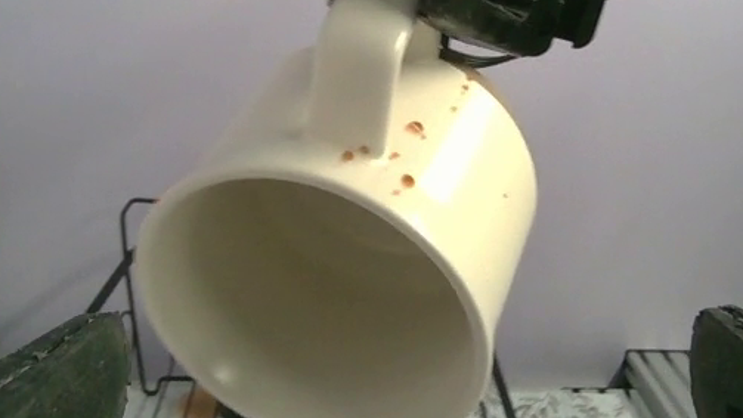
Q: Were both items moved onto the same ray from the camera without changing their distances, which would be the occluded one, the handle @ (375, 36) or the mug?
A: the mug
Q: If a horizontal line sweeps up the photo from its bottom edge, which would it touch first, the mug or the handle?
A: the mug
